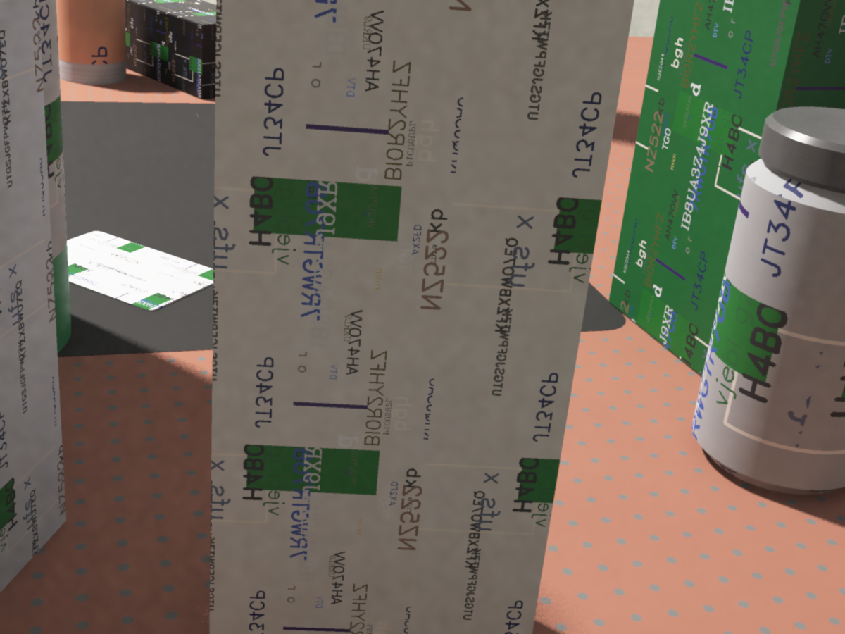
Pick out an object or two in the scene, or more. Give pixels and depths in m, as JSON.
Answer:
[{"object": "card", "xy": [132, 271], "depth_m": 0.521}]

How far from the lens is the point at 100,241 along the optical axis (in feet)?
1.807

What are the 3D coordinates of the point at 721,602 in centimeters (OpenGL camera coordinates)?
(9.0, -8.6, -33.6)

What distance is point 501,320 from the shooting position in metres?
0.215

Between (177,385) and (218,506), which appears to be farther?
(177,385)

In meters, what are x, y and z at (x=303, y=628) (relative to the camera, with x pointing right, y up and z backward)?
(-0.026, -0.068, -0.244)

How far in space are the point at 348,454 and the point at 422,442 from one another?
0.049 feet

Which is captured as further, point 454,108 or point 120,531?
point 120,531

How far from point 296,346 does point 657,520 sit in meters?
0.198

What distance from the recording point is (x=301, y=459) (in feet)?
0.740

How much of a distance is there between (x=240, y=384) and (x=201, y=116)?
59.3 centimetres

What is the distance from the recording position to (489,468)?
0.750 ft

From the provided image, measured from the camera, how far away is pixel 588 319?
519 mm

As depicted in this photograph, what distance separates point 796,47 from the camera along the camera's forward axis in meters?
0.409

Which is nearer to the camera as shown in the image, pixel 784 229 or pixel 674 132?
pixel 784 229

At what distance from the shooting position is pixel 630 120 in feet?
2.888

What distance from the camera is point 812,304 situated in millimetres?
362

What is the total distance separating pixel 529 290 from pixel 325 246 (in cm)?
3.9
